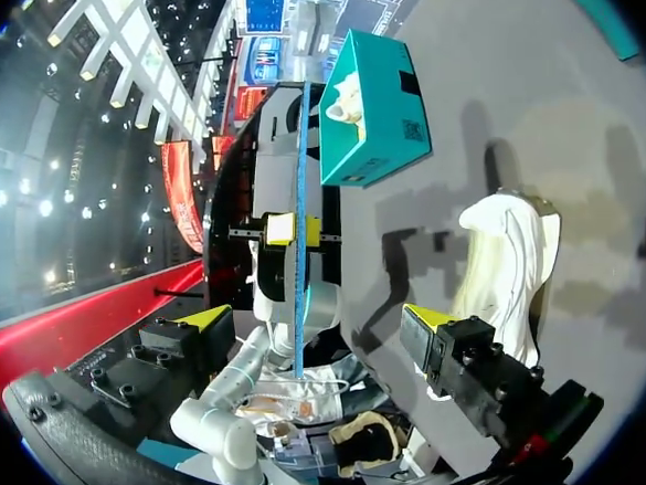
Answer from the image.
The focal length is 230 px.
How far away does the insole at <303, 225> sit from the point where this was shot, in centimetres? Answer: 16.6 cm.
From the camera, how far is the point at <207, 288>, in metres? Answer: 2.549 m.
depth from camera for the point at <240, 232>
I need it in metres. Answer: 0.258 m.
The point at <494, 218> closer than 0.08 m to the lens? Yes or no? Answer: No.
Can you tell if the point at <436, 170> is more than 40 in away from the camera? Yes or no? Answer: No.
